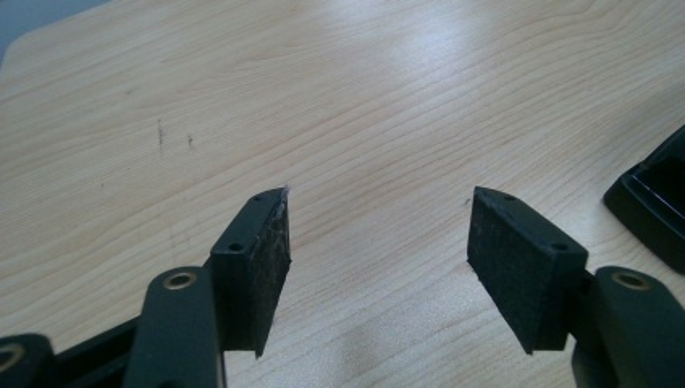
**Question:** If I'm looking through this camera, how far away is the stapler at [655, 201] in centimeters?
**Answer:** roughly 14.5 cm

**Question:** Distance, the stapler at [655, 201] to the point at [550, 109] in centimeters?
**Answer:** roughly 7.8 cm

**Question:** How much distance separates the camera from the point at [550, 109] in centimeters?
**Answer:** roughly 20.2 cm

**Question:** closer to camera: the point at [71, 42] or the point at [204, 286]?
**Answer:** the point at [204, 286]

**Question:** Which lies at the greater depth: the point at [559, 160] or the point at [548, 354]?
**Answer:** the point at [559, 160]

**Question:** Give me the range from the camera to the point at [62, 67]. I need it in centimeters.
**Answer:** roughly 33.8 cm

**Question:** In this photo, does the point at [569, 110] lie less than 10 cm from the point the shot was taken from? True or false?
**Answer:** false

